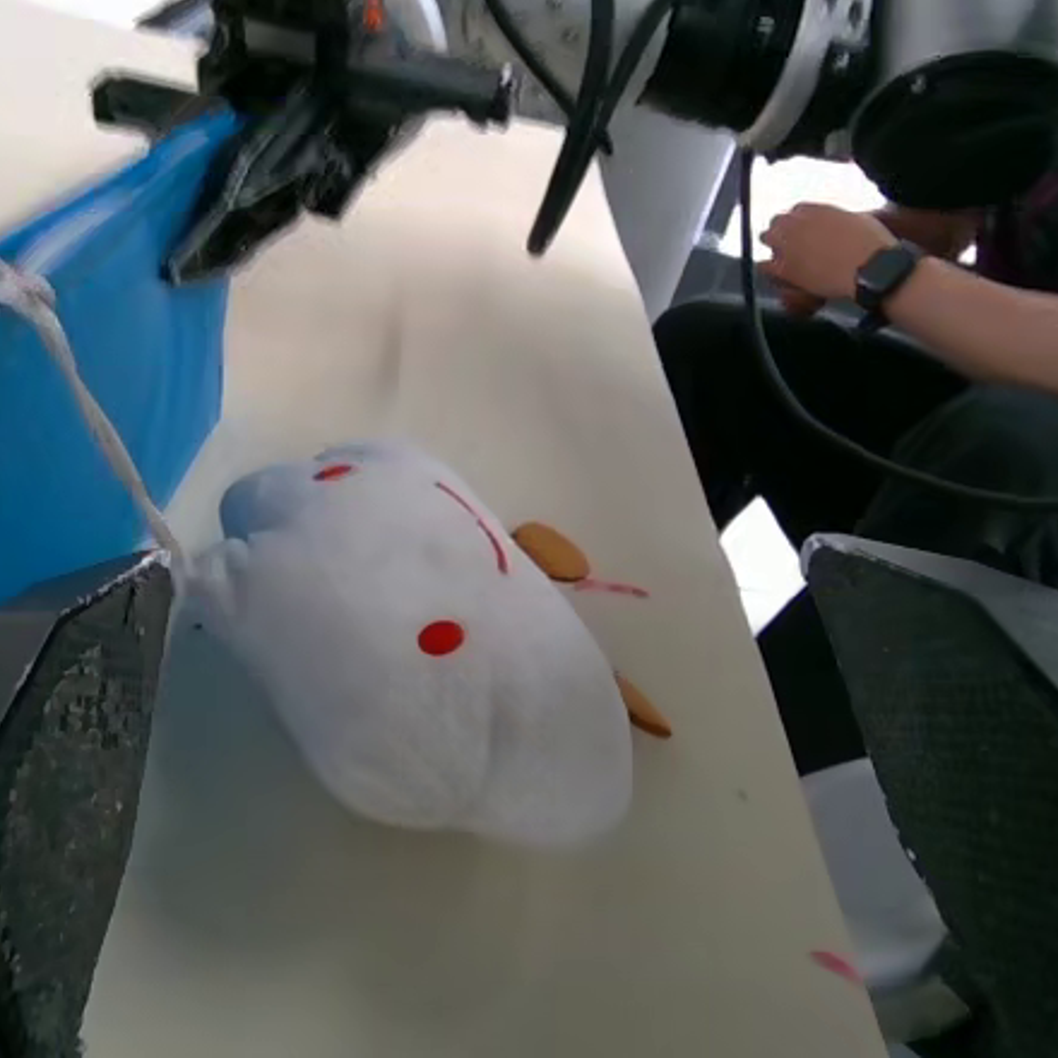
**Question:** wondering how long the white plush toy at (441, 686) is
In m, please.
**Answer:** I make the white plush toy at (441, 686) about 0.090 metres.

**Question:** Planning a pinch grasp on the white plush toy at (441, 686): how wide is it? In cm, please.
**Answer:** I'd say 6.1 centimetres.

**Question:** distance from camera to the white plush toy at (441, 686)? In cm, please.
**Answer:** That's 16.5 centimetres.

